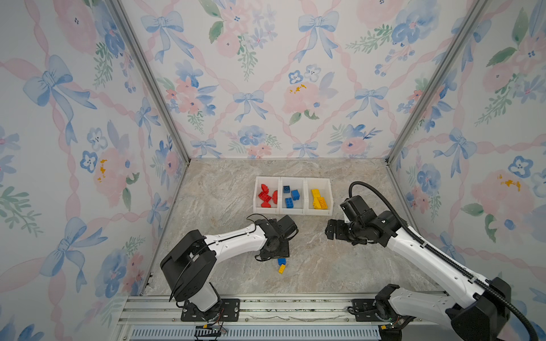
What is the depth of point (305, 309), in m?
0.77
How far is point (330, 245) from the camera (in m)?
0.91
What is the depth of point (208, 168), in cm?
119.3
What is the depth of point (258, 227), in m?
0.61
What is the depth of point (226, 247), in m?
0.49
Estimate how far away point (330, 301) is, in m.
0.79
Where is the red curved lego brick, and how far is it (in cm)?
(265, 191), 106.9 cm
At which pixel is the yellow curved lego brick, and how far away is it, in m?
(324, 206), 1.011 m
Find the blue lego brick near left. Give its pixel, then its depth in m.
(289, 204), 1.018 m
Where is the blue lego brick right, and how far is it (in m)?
(295, 193), 1.052 m
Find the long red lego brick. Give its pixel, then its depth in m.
(264, 195), 1.051 m
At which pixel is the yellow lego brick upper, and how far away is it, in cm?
(316, 193), 106.0 cm
